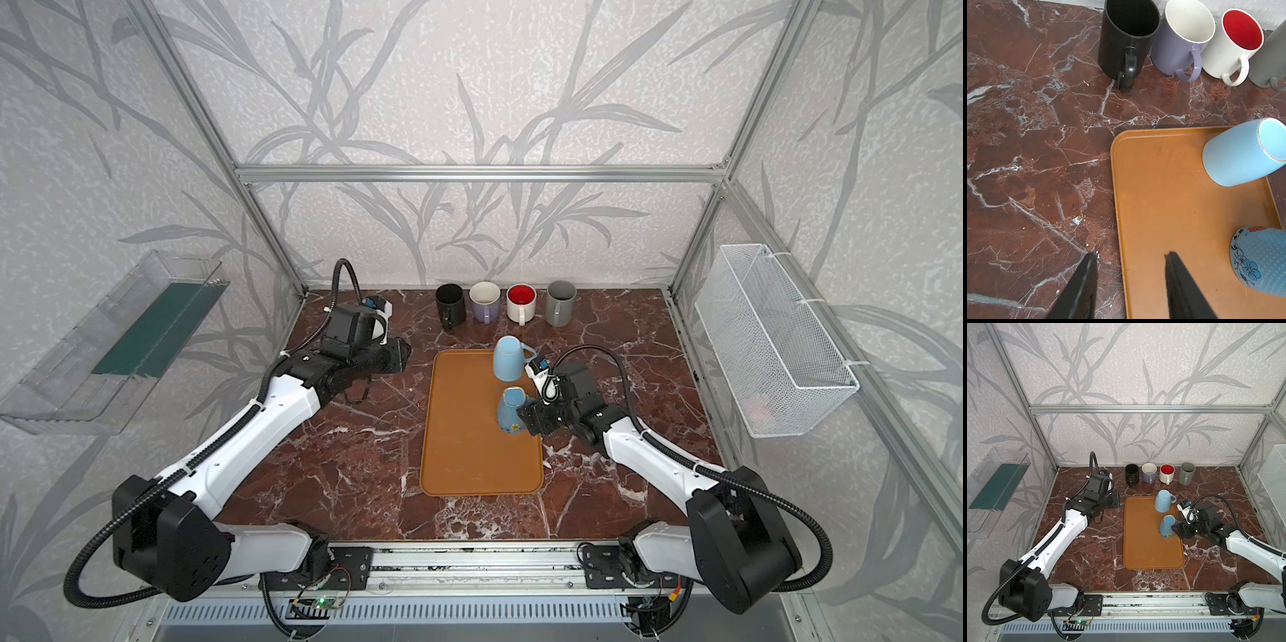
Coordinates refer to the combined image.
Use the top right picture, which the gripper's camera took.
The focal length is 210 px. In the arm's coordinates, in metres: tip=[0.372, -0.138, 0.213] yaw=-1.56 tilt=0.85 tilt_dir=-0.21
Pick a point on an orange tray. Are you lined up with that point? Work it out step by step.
Orange tray: pixel (1156, 202)
Spot straight below the gripper: (1092, 243)
Error right in the picture ~ 0.092 m
Error up in the picture ~ 0.052 m
Picture right, in the arm's axes = (cos(yaw), sin(yaw)) = (cos(-1.56), sin(-1.56)) = (0.011, -1.000)
Picture up, in the arm's axes = (-sin(yaw), cos(yaw)) = (1.000, 0.011)
Move = error right * picture right + error up * picture up = 0.092 * (0.011, -1.000) + 0.052 * (1.000, 0.011) = (0.053, -0.091) m
New position = tip + move = (0.372, -0.138) + (0.053, -0.091) = (0.425, -0.229) m
Distance to move = sqrt(0.053**2 + (-0.091)**2) = 0.105 m
Lined up (within 0.02 m)? 0.105 >= 0.02, so no
